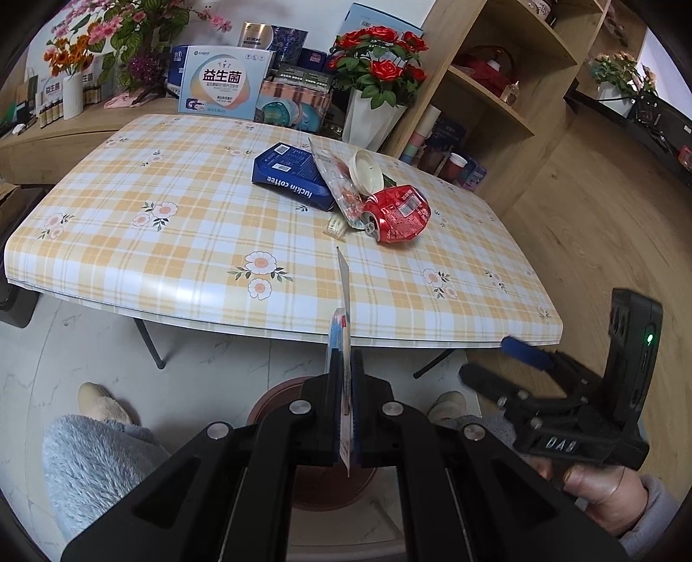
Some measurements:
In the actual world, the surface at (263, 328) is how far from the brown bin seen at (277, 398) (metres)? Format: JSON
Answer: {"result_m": 0.244}
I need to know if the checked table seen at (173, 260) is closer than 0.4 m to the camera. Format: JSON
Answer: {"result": true}
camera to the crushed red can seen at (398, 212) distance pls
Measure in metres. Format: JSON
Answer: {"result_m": 0.410}
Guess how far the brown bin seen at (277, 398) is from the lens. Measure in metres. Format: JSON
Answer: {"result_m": 0.462}
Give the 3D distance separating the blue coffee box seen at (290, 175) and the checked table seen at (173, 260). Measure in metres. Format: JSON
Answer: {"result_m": 0.219}
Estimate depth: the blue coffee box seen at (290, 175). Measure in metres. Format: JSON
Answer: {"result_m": 0.384}
